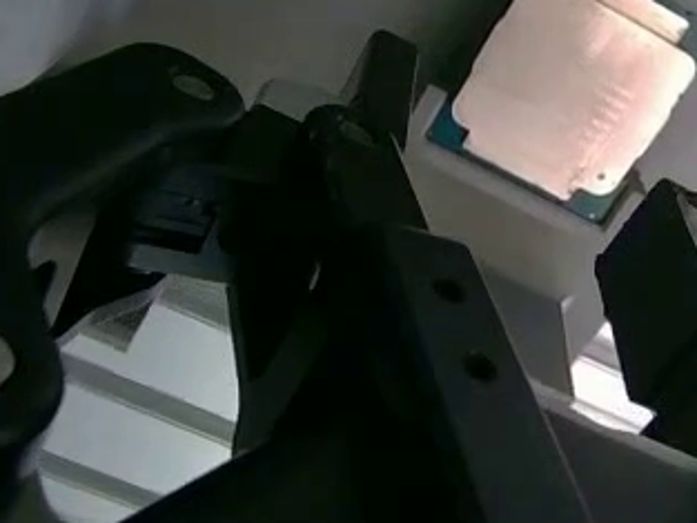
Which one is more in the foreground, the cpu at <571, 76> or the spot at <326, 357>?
the spot at <326, 357>
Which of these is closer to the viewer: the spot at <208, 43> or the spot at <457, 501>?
the spot at <457, 501>
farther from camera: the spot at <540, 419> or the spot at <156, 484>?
the spot at <156, 484>
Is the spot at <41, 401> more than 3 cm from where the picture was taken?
yes
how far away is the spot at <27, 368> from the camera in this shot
6.8 cm
